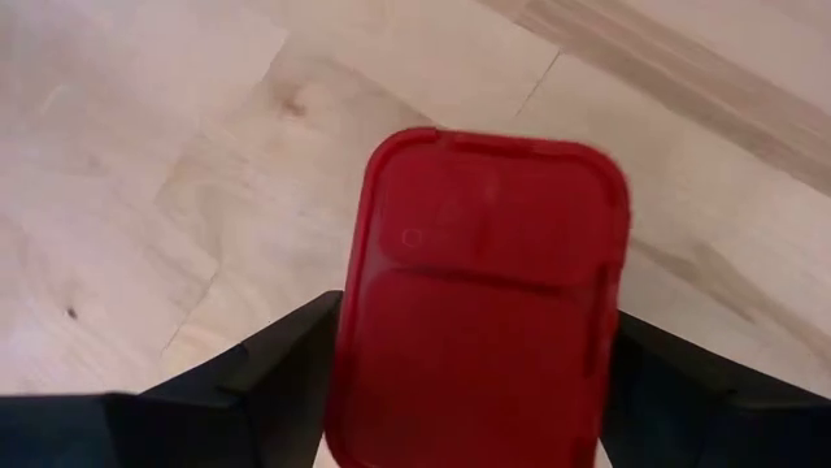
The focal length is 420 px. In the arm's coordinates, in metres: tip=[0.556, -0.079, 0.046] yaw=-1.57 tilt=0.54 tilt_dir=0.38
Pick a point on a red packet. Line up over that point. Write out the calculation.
Red packet: pixel (481, 299)
Going straight down, the gripper lands at: (457, 311)
Error right in the image ≈ 0.009 m
Error up in the image ≈ 0.003 m
Image right, in the arm's axes = (cos(yaw), sin(yaw)) = (cos(-1.57), sin(-1.57)) = (0.001, -1.000)
Image up, in the arm's axes = (-sin(yaw), cos(yaw)) = (1.000, 0.001)
Move = error right × image right + error up × image up = 0.009 × (0.001, -1.000) + 0.003 × (1.000, 0.001) = (0.003, -0.009) m
Target = tip + move = (0.556, -0.079) + (0.003, -0.009) = (0.559, -0.088) m
Distance to move = √(0.003² + (-0.009)²) = 0.009 m
Already lined up (within 0.02 m)? 0.009 < 0.02, so yes
